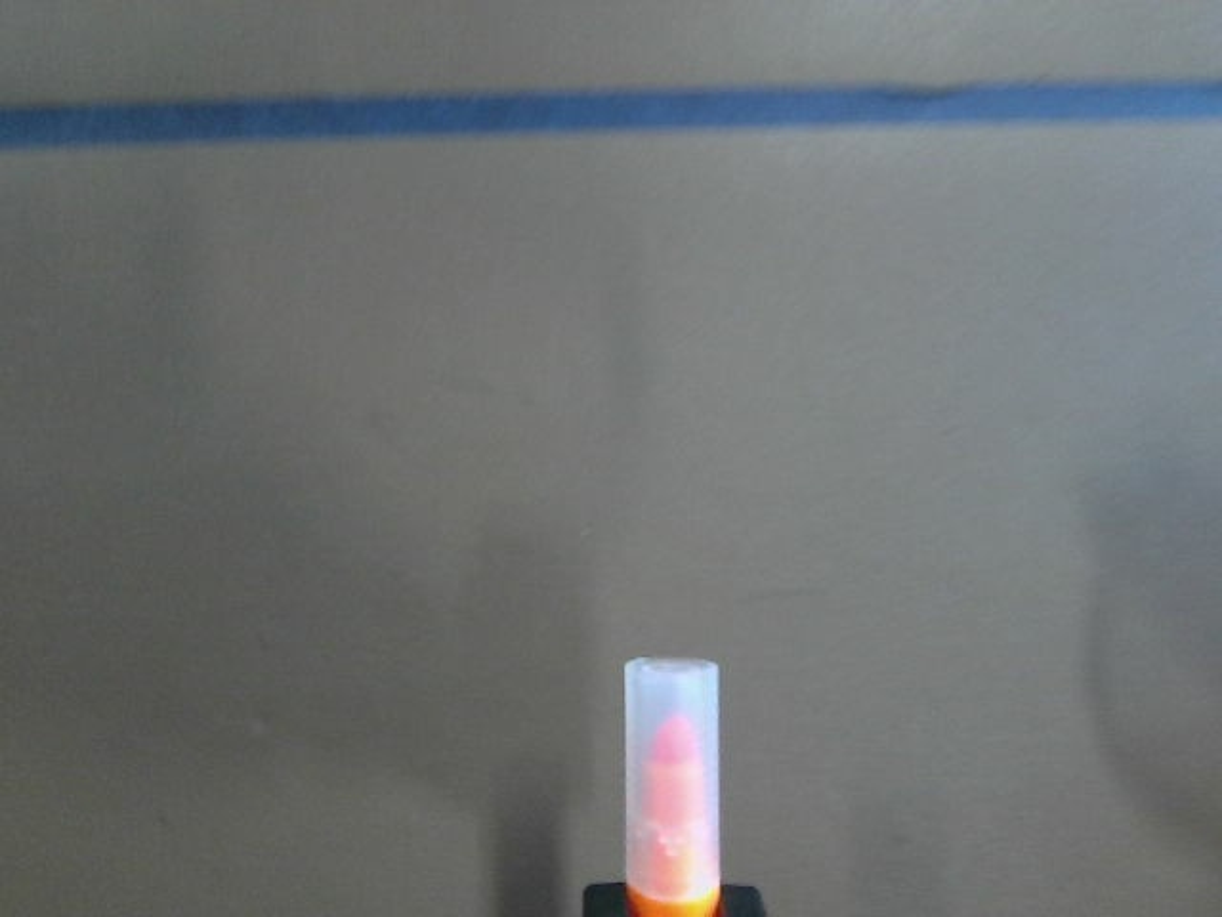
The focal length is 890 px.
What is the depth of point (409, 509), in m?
0.202
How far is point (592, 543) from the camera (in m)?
0.203
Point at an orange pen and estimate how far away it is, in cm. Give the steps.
Location: (673, 845)
Opposite edges: (628, 787), (717, 786)
Size in pixels = √((717 − 628)² + (787 − 786)²) = 89 px
Real size ≈ 1.5 cm
Depth = focal length × real size / size in pixels = 890 × 1.5 / 89 = 15.0 cm
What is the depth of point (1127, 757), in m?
0.206
